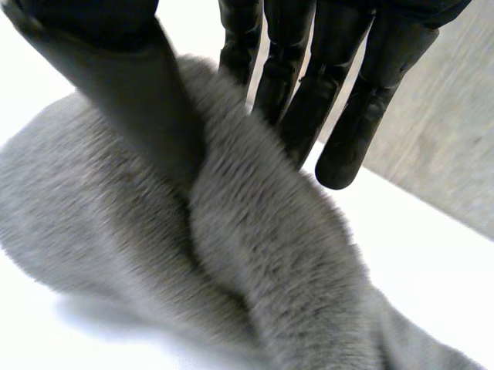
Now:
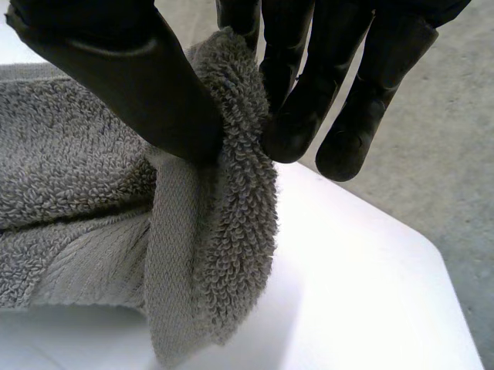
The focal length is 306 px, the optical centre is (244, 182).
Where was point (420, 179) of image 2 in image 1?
out of view
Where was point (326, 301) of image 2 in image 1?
out of view
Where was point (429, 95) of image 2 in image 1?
out of view
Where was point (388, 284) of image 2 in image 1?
out of view
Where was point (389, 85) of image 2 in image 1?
on the gripper
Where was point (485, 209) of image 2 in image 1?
out of view
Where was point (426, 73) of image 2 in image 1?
out of view
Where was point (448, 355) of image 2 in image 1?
out of view
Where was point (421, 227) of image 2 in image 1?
out of view
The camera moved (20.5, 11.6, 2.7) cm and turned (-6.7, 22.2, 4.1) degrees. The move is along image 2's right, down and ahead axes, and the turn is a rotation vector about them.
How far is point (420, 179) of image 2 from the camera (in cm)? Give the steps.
Same point in image 1: out of view, so can't triangulate
Estimated depth ≈ 57.5 cm
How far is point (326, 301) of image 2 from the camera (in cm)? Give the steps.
Same point in image 1: out of view, so can't triangulate
Estimated depth ≈ 35.5 cm
